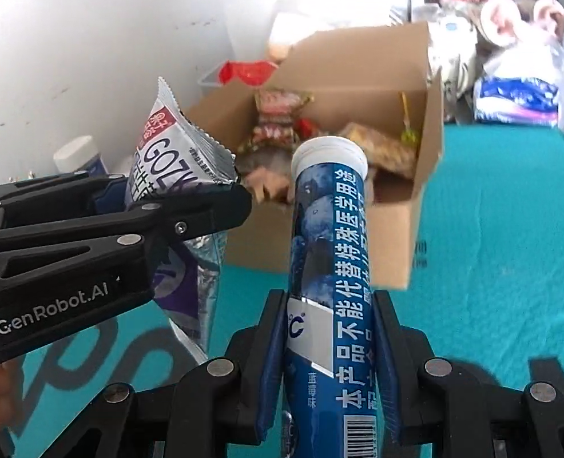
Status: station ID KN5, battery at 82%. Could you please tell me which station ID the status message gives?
Station ID KN5
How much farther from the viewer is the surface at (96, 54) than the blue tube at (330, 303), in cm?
43.1
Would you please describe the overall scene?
Black robotic grippers are in the foreground over a teal surface, with a blue tube that has a white cap and a shiny snack-like packet near them. Behind them is an open cardboard box containing several packaged items. More packages and other items are visible in the background against a pale wall.
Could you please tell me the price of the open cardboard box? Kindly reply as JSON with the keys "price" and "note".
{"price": null, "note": "The price can't be told from the photo."}
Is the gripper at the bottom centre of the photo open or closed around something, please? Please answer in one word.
Closed
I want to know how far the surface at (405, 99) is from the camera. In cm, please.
38.4
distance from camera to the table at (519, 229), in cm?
28.4
